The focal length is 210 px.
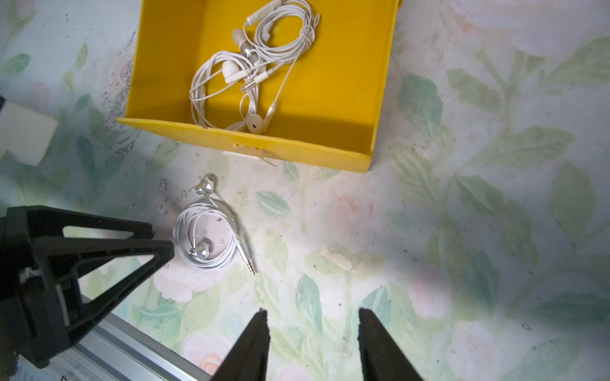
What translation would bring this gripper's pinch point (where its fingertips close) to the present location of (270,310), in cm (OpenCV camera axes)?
(-3.4, 4.6, 9.9)

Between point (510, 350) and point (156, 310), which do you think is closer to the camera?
point (510, 350)

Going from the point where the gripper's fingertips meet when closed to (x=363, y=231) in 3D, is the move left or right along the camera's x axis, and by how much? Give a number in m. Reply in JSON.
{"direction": "right", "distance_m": 0.046}

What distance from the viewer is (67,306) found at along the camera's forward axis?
13.3 cm

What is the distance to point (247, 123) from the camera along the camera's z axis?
194 mm

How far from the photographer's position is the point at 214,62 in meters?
0.201

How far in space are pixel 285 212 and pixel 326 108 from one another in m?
0.093

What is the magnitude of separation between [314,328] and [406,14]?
0.260 meters

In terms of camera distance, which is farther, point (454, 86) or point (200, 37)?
point (200, 37)

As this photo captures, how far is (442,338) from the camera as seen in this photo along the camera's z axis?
0.164 meters

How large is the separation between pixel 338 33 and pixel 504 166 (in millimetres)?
167

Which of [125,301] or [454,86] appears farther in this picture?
[125,301]

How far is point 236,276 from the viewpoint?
20.3 cm

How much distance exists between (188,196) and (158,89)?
9.2cm

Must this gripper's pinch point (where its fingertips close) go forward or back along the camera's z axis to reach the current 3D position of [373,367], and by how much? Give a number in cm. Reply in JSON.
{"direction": "back", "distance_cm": 2.3}

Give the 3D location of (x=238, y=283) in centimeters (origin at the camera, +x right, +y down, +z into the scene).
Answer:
(-6.5, 7.6, 20.3)

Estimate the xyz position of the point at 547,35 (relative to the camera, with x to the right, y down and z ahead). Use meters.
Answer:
(0.177, -0.112, 0.158)

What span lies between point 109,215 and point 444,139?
0.345 m

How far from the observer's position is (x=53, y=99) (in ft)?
0.880

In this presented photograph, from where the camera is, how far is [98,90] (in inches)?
9.98

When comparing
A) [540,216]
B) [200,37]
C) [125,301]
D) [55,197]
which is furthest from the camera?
[55,197]

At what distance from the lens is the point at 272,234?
0.197 metres

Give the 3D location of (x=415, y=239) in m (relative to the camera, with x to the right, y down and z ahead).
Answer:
(0.086, 0.031, 0.170)

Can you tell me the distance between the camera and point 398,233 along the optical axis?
6.82 inches

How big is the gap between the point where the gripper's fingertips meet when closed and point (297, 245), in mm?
97

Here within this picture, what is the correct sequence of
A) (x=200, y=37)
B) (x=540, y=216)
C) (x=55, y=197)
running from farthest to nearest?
1. (x=55, y=197)
2. (x=200, y=37)
3. (x=540, y=216)

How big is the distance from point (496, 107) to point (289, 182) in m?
0.171
